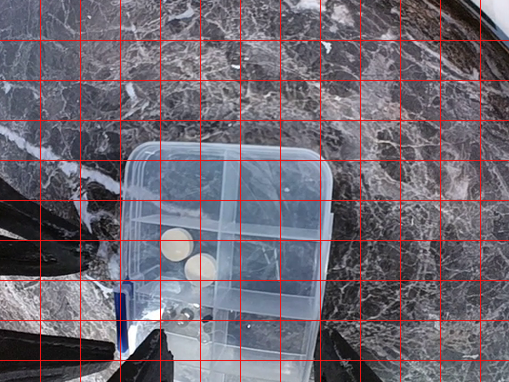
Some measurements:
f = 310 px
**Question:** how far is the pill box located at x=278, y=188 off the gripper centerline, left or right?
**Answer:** 12 mm right or so.

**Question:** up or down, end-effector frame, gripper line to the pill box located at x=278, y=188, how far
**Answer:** Should be 42 mm up.

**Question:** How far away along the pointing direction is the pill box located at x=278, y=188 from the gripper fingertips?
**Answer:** Approx. 34 mm.

